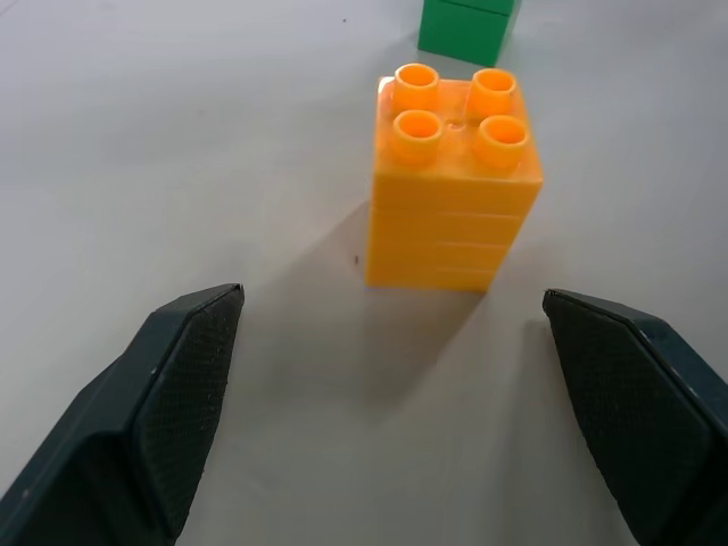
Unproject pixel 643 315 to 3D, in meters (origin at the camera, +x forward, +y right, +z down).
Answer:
(0.076, 0.048, 0.007)

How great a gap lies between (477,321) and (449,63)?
11.7 cm

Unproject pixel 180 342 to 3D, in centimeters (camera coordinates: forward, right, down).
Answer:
(6.7, -2.8, 1.0)

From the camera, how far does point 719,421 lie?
5.6 cm

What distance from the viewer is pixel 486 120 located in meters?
0.08

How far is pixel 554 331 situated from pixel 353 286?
48 mm

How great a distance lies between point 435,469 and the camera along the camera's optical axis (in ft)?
0.29

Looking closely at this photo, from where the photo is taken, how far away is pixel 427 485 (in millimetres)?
87

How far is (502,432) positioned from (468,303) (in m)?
0.03

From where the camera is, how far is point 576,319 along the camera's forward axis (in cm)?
8.8

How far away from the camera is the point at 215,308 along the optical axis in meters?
0.08

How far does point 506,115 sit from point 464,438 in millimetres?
66

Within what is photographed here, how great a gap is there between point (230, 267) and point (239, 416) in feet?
0.13

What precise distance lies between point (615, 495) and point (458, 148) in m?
0.07

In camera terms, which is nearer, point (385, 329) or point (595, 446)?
point (595, 446)

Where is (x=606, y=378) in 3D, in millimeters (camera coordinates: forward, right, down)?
(75, 41, 18)

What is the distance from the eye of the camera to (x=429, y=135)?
86 mm

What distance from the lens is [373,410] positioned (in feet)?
0.32

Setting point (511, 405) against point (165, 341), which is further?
point (511, 405)

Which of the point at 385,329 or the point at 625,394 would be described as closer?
the point at 625,394

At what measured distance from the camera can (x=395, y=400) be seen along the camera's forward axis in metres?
0.10
